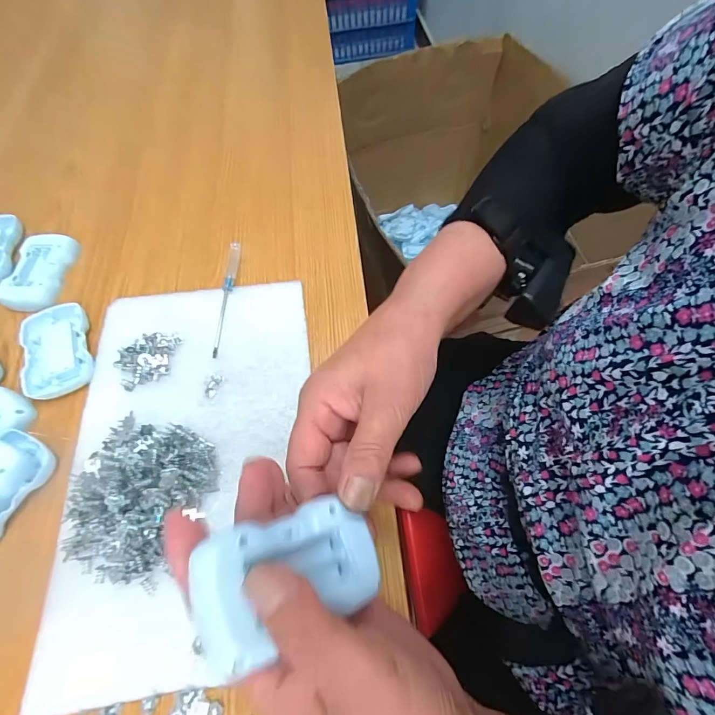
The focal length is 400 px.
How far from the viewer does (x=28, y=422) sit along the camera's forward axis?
0.330 meters

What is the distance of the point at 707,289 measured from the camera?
17.5 centimetres

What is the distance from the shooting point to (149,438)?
0.309m

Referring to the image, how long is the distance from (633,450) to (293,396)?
0.775 ft

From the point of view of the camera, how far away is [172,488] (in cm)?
28.1

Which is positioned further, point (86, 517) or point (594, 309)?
point (86, 517)

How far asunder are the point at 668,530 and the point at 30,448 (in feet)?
1.413

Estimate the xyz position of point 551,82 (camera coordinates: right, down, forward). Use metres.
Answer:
(0.489, -0.693, 1.005)

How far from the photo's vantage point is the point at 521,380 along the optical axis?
31.7 cm

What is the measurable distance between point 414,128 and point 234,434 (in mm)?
1143

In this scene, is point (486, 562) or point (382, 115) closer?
point (486, 562)

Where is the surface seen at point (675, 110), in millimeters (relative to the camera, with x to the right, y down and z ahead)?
(171, -133, 215)

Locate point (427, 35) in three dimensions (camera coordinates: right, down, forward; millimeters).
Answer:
(329, -1519, 1883)

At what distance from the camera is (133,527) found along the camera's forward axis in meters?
0.264

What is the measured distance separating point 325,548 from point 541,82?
122.2 cm

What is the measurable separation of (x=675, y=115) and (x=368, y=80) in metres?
0.913

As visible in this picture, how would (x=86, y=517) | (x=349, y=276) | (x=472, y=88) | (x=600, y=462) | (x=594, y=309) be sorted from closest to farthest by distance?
1. (x=600, y=462)
2. (x=594, y=309)
3. (x=86, y=517)
4. (x=349, y=276)
5. (x=472, y=88)

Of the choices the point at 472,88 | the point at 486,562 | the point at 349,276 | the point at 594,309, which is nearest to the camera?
the point at 594,309

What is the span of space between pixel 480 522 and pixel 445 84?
1.107m

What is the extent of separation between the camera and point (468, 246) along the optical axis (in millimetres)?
278

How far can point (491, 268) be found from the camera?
28.8 centimetres

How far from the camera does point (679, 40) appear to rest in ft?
0.713

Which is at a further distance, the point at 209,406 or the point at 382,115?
the point at 382,115
